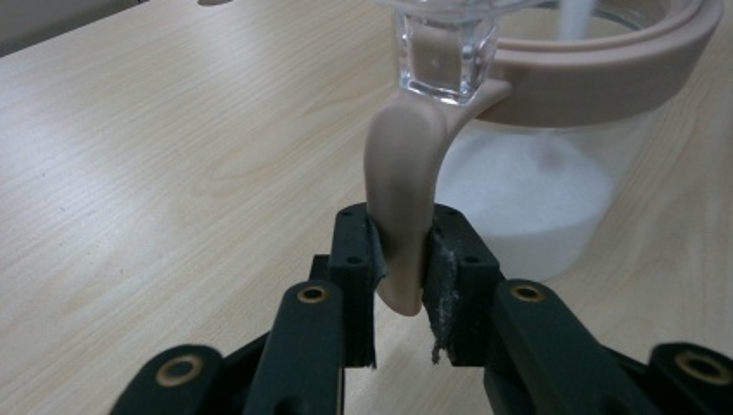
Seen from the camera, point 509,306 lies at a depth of sixty-six millimetres.
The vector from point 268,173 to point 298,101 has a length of seventy-two millimetres.
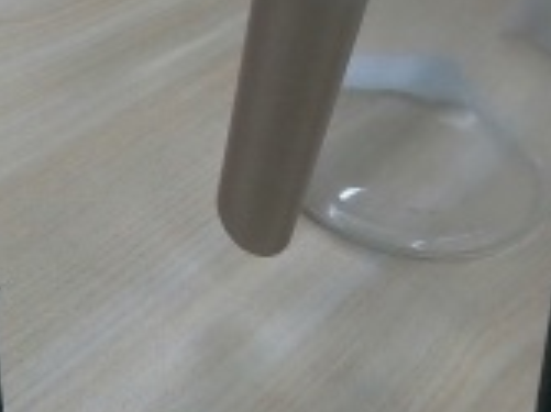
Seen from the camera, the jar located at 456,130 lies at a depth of two hundred four millimetres.
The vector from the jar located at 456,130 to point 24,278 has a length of one hundred twenty-one millimetres.
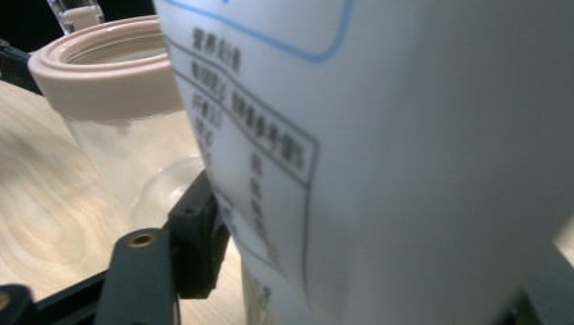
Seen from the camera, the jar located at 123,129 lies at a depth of one hundred six millimetres.
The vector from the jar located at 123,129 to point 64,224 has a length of one hundred six millimetres.
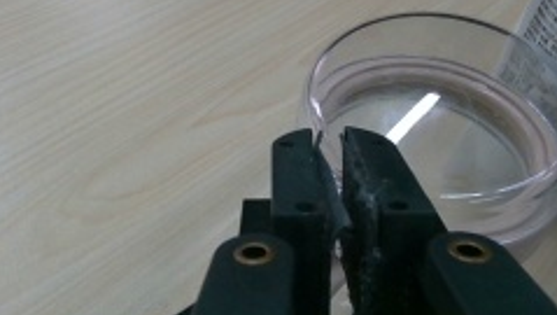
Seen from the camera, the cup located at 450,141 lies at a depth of one hundred fifty-nine millimetres.
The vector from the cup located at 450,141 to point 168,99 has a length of one hundred eighty-seven millimetres.
